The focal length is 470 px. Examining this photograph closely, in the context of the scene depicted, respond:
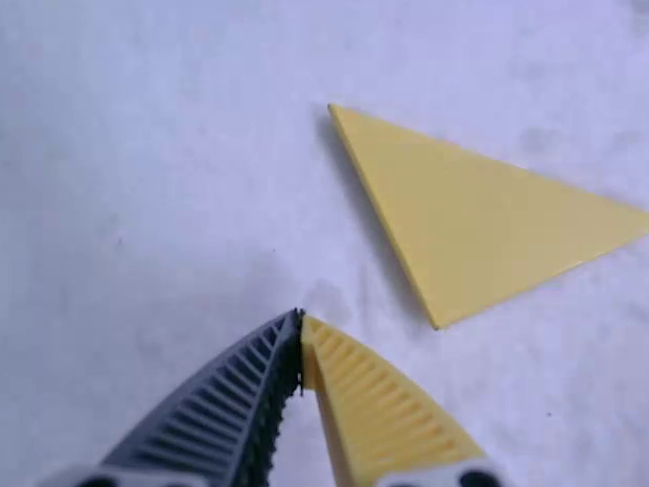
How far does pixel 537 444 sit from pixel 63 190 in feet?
0.523

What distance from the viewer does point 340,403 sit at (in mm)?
97

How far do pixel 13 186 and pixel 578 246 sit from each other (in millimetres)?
164

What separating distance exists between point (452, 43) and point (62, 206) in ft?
0.408

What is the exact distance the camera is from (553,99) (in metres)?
0.134

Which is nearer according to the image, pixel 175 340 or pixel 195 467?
pixel 195 467

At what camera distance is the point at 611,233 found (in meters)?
0.127

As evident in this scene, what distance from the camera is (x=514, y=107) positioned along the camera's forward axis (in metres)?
0.135

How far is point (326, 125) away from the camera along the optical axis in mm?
138

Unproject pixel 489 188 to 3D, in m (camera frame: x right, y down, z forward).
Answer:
(0.043, -0.014, 0.123)

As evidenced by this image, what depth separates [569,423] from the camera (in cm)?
13.8

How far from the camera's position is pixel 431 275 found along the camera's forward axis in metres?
0.126

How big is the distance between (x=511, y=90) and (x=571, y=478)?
11.4 cm

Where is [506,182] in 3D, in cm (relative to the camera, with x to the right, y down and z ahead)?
(4.8, -1.6, 12.4)

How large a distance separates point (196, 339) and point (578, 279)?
0.371 feet

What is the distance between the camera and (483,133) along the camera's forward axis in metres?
0.136

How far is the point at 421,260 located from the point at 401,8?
72 millimetres

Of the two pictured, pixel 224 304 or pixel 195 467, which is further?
pixel 224 304

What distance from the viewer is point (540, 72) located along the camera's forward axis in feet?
0.440

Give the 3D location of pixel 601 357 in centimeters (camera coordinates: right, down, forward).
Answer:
(8.0, 3.3, 13.6)
